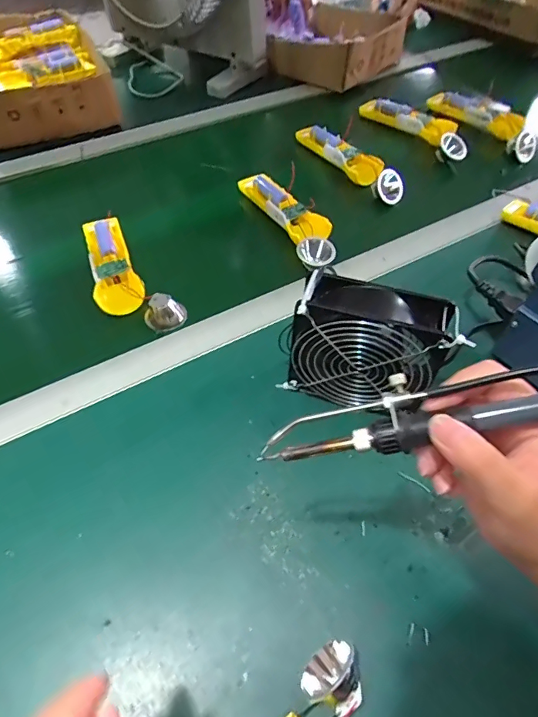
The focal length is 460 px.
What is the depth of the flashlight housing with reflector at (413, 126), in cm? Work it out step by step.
Opposite edges: (362, 104), (465, 158)
Real size: about 19.2 cm
Apparent size = sqrt((465 - 362)^2 + (158 - 104)^2) = 116 px
Distance = focal length * real size / apparent size = 460 * 19.2 / 116 = 76.1 cm
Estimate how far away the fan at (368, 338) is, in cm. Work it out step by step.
Opposite edges: (289, 342), (471, 343)
Real size: about 15.9 cm
Apparent size = sqrt((471 - 289)^2 + (343 - 342)^2) = 182 px
Distance = focal length * real size / apparent size = 460 * 15.9 / 182 = 40.2 cm
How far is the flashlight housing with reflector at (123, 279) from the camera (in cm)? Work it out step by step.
Opposite edges: (83, 224), (165, 333)
Real size: about 16.0 cm
Apparent size = sqrt((165 - 83)^2 + (333 - 224)^2) = 136 px
Distance = focal length * real size / apparent size = 460 * 16.0 / 136 = 54.1 cm
